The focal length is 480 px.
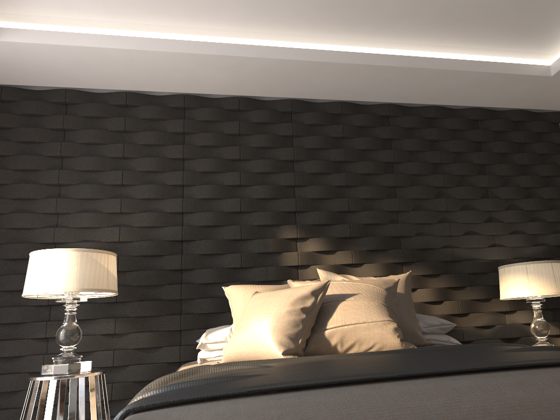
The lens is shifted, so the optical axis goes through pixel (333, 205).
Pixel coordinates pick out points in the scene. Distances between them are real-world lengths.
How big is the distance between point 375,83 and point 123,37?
1737mm

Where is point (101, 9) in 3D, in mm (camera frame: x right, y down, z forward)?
(-1381, -1171, 2880)

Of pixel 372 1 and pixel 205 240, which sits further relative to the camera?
pixel 205 240

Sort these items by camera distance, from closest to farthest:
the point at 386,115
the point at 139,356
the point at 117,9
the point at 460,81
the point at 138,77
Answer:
the point at 117,9, the point at 139,356, the point at 138,77, the point at 460,81, the point at 386,115

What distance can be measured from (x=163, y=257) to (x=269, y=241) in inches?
28.6

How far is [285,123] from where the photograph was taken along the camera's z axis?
12.1 feet

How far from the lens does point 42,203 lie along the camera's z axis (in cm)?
318

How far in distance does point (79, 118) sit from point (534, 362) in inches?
127

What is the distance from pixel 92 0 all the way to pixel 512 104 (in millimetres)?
3215

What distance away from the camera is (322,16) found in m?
3.07

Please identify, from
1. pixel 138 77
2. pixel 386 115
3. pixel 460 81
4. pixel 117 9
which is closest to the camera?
pixel 117 9

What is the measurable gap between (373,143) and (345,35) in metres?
0.87

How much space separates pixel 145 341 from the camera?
3087 millimetres

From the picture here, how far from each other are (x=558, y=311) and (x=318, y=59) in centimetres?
268

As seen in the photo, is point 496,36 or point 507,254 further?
point 507,254

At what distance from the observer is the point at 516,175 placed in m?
4.03

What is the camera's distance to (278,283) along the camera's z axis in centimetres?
339

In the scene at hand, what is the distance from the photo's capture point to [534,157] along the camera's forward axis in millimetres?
4097

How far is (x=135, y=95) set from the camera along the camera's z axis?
3490 millimetres

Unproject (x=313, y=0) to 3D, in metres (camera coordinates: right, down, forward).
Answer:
(-0.12, -1.24, 2.91)

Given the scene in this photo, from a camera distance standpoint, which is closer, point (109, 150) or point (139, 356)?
point (139, 356)

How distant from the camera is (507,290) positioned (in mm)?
3275

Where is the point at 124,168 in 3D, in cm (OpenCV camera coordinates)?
(-146, -26, 338)
